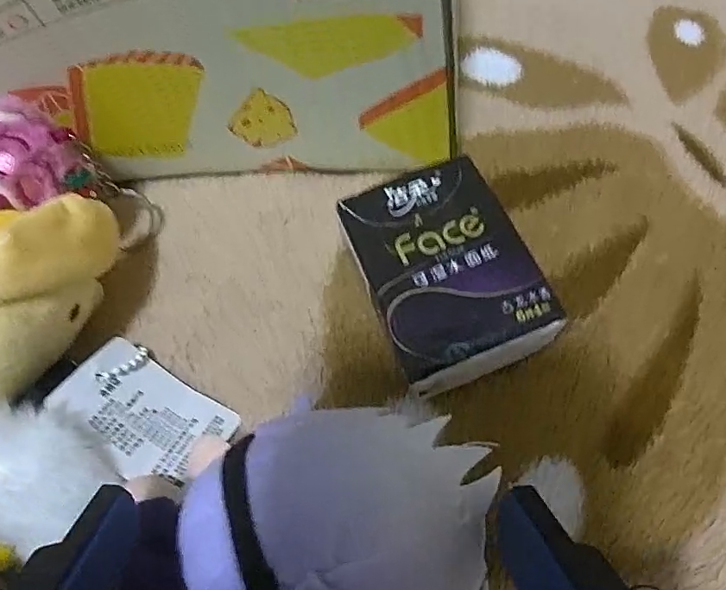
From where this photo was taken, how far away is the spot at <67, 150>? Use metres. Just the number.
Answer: 0.162
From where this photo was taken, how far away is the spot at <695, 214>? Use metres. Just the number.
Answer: 0.166
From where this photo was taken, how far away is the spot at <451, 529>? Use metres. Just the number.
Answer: 0.104
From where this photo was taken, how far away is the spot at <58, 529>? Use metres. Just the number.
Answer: 0.117
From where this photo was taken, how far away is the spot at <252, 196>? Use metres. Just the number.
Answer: 0.198
